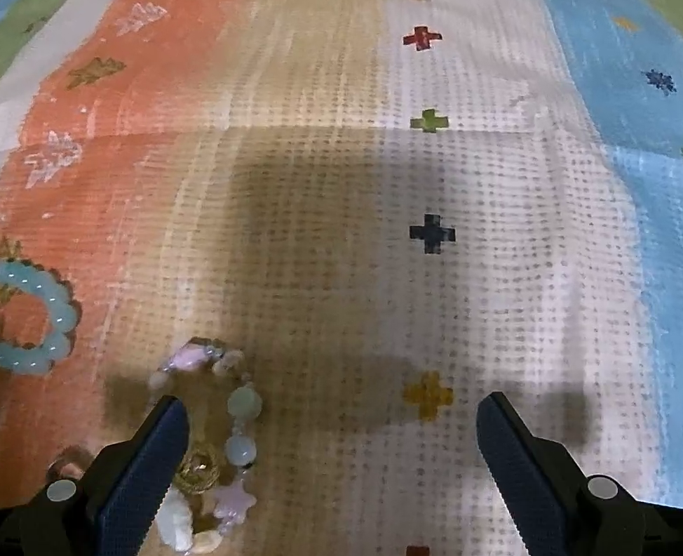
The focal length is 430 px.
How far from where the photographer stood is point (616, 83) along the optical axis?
7.13 inches

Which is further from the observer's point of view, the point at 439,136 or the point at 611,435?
the point at 439,136

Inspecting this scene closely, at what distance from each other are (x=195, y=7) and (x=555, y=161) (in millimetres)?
238

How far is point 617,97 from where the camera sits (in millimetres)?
177

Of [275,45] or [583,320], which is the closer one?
[583,320]

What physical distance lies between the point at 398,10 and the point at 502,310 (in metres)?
0.18

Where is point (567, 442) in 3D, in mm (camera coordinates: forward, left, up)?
(118, -73, -52)

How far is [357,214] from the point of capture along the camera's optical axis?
6.19 inches

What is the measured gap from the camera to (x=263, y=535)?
0.11 meters

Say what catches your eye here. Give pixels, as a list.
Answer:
- mixed-charm bracelet (209, 450)

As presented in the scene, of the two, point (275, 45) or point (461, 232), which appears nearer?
point (461, 232)

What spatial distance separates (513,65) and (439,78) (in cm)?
4.3

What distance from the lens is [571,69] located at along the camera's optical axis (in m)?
0.19

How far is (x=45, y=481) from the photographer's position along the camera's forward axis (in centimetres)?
12.1

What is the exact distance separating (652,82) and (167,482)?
0.958ft

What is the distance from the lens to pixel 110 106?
0.20 m

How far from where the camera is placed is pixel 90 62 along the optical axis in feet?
0.71

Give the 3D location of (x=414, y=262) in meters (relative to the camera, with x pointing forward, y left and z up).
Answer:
(0.148, -0.025, 0.005)
